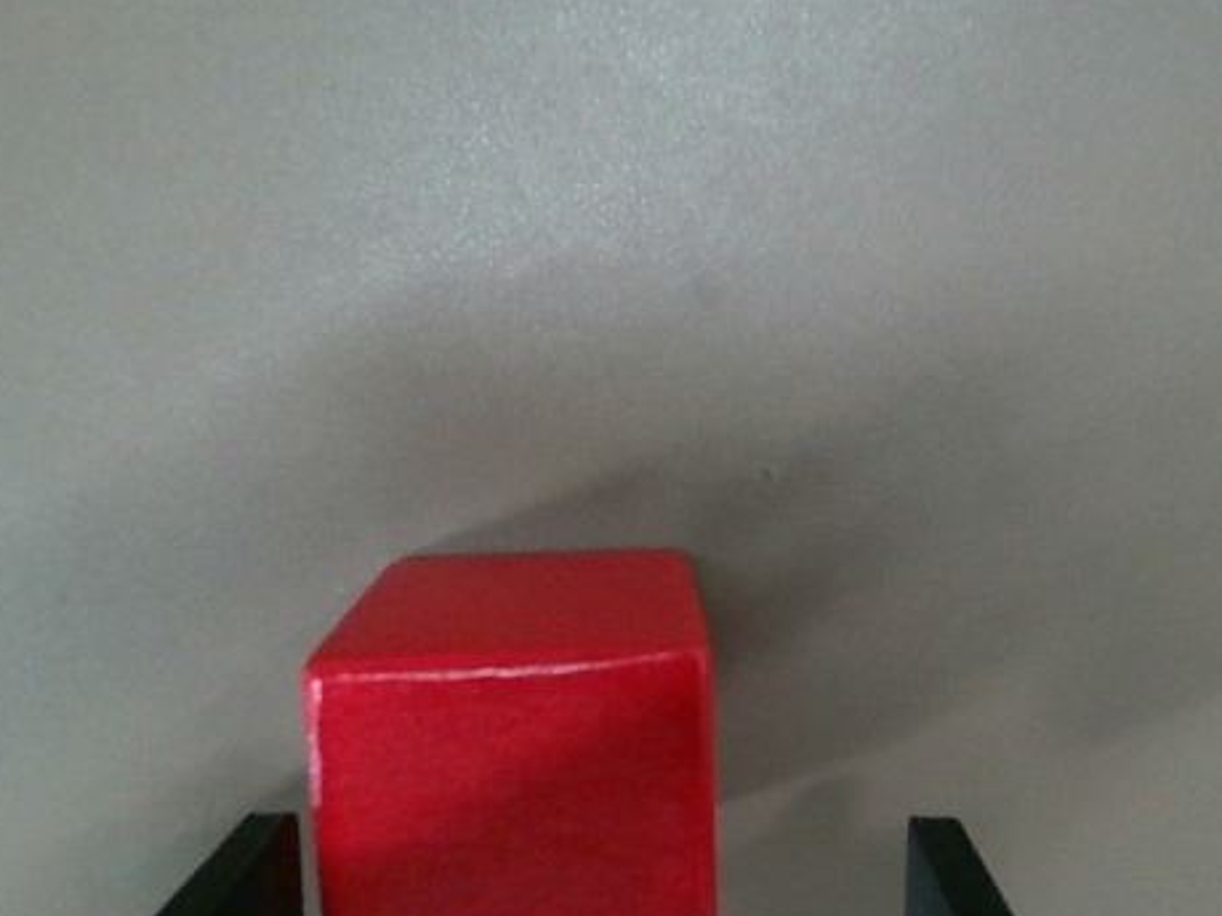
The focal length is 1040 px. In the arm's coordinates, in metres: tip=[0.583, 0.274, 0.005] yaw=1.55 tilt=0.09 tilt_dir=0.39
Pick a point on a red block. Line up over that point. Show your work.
Red block: at (512, 773)
Spot straight below the gripper: (606, 841)
Gap right in the picture ≈ -0.009 m
Gap up in the picture ≈ 0.032 m
Picture right, in the arm's axes = (cos(yaw), sin(yaw)) = (cos(1.55), sin(1.55)) = (0.021, 1.000)
Picture up, in the arm's axes = (-sin(yaw), cos(yaw)) = (-1.000, 0.021)
Move = gap right * picture right + gap up * picture up = -0.009 * (0.021, 1.000) + 0.032 * (-1.000, 0.021) = (-0.032, -0.008) m
Goal = tip + move = (0.583, 0.274) + (-0.032, -0.008) = (0.551, 0.266) m
Distance to move = sqrt((-0.032)^2 + (-0.008)^2) = 0.033 m
Already lined up (within 0.02 m)? 0.033 >= 0.02, so no
